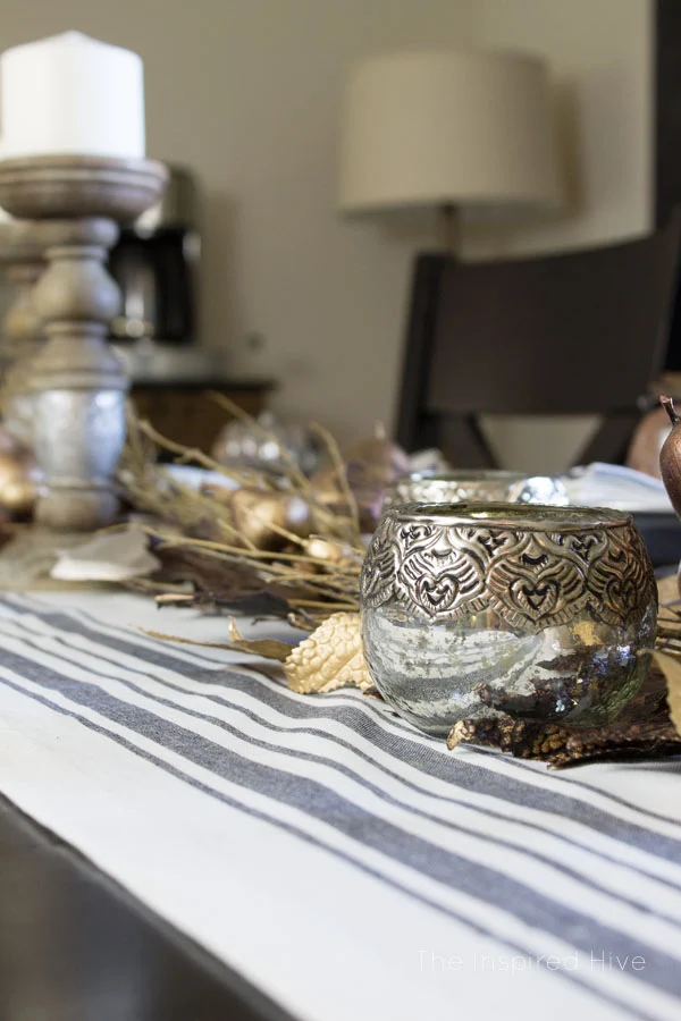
Edge to edge, the table lamp spans 0.35 m.
The longest visible dimension of the round glass candle holder near (x=506, y=612) is 0.09 m.
The camera sees the round glass candle holder near (x=506, y=612) at a depth of 0.55 m.
